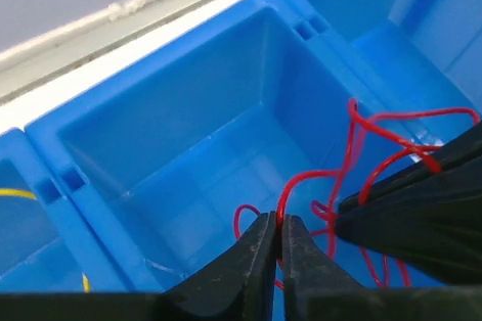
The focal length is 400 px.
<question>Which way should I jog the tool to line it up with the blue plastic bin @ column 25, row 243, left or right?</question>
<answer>left</answer>
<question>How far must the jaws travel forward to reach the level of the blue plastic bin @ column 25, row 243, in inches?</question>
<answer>1.6 inches</answer>
